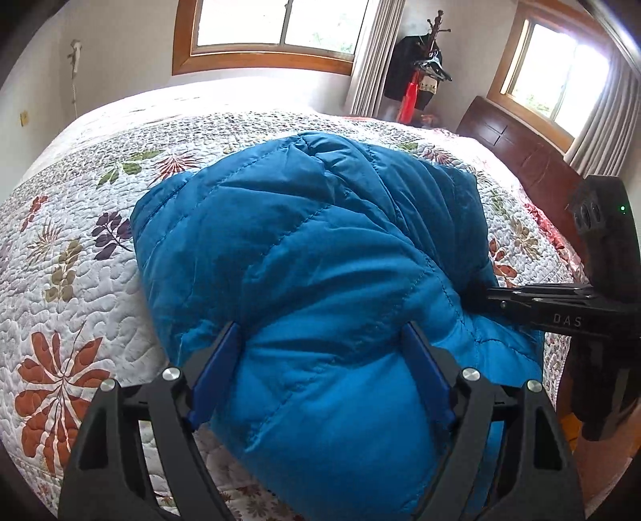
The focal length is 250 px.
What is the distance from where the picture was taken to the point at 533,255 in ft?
1.361

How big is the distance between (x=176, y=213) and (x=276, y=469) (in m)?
0.153

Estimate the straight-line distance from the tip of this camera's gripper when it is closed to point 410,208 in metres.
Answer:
0.088

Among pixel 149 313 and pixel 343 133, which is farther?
pixel 343 133

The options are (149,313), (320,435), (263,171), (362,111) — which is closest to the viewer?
(320,435)

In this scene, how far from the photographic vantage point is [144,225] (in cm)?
14.8

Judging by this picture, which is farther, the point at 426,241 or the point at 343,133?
the point at 343,133

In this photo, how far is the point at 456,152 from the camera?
58.5 cm

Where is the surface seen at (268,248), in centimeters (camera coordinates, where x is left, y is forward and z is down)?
(2.6, 11.8, -0.7)

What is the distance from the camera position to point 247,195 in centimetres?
12.5

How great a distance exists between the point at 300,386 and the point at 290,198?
0.090 metres

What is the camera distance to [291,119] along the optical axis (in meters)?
0.487

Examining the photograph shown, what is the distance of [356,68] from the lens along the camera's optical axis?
5.115ft

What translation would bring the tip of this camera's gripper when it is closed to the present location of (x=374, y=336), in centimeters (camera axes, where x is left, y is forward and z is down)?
(-2.5, -2.2, -0.1)

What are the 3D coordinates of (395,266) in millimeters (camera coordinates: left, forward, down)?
(-37, 120, 1)

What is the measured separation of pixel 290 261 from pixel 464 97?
9.303ft

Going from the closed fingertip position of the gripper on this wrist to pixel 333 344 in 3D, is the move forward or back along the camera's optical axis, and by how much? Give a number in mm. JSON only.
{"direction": "back", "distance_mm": 27}

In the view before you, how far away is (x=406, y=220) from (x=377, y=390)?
0.317 ft

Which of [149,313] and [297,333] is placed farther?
[149,313]

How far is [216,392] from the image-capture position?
3.13 inches

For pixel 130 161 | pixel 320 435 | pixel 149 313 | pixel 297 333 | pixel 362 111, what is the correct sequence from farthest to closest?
pixel 362 111
pixel 130 161
pixel 149 313
pixel 297 333
pixel 320 435

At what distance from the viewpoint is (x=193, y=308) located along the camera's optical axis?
0.115 m

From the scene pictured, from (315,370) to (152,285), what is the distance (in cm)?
11.2

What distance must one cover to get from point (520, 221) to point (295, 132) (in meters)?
0.583

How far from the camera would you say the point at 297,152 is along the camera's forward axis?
13.9 cm

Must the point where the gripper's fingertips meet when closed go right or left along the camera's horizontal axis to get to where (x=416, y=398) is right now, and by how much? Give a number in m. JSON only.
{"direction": "right", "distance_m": 0.040}

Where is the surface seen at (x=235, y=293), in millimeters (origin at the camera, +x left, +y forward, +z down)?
(42, 115, 15)
